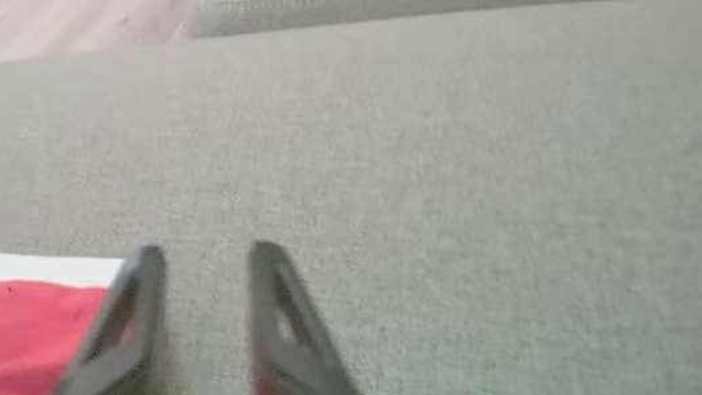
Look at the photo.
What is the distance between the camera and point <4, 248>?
0.25m
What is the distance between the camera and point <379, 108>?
0.31m
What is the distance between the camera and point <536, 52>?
0.34m
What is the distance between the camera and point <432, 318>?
0.21m
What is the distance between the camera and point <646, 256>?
0.23m
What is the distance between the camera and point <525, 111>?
0.30m
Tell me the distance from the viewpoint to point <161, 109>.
0.33m
